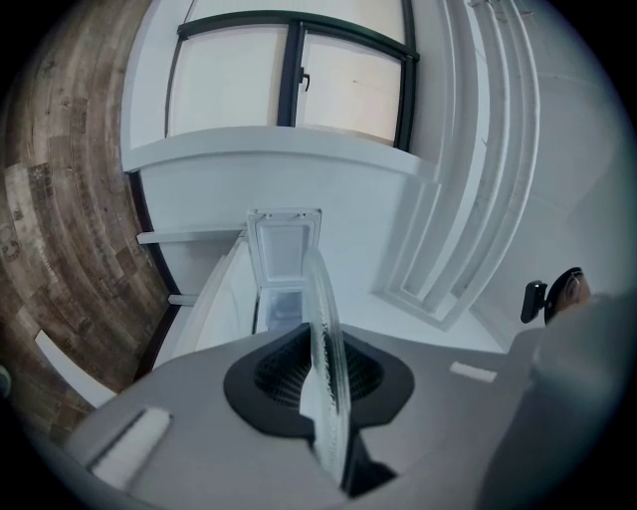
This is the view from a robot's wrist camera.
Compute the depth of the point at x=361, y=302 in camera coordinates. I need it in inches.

43.0 in

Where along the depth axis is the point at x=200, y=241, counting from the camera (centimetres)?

68.7 cm

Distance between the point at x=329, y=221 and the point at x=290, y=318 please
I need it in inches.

22.7 in

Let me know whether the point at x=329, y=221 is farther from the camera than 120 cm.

no

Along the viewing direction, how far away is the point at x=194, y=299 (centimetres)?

84.6 cm

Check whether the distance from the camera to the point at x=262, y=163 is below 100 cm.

yes

